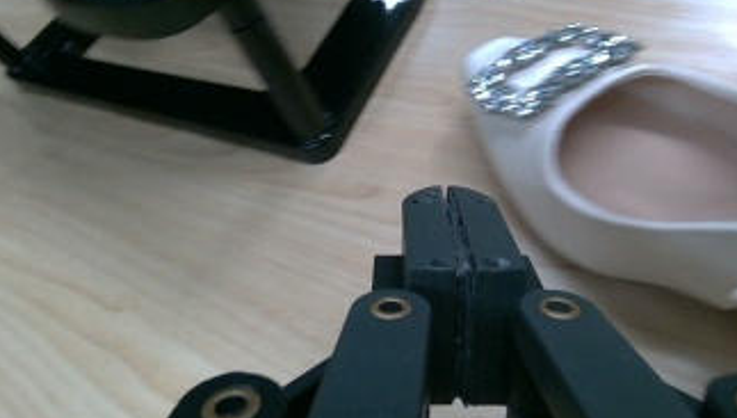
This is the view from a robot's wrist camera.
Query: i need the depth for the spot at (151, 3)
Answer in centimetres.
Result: Around 16 centimetres.
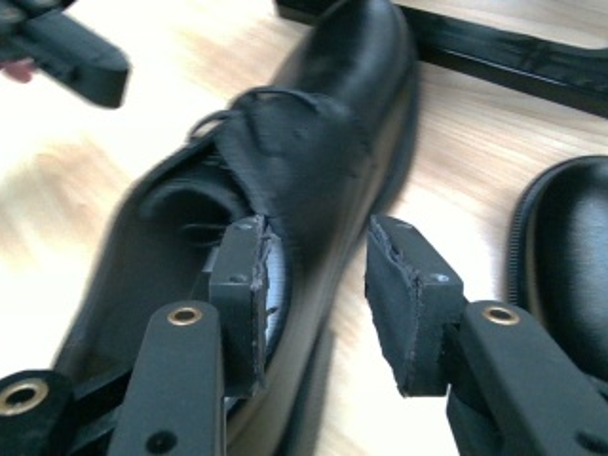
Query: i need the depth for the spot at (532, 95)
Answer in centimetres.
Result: Around 24 centimetres.
